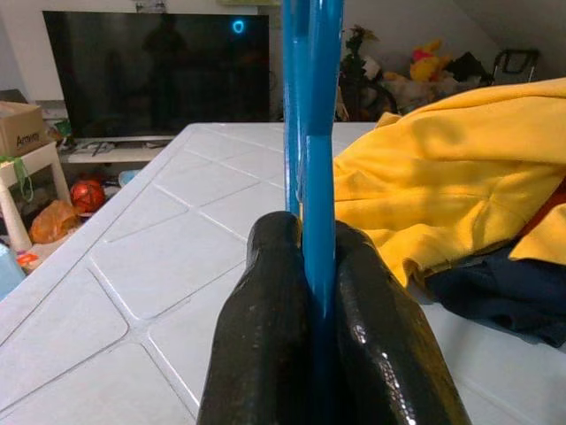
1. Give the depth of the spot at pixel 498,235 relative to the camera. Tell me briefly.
Maybe 24.3 cm.
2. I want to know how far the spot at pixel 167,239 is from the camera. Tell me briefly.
About 30.5 cm.
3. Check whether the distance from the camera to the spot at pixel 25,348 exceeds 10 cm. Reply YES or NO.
YES
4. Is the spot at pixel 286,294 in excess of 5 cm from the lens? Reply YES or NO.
YES
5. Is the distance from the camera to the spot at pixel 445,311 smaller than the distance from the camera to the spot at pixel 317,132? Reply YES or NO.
NO
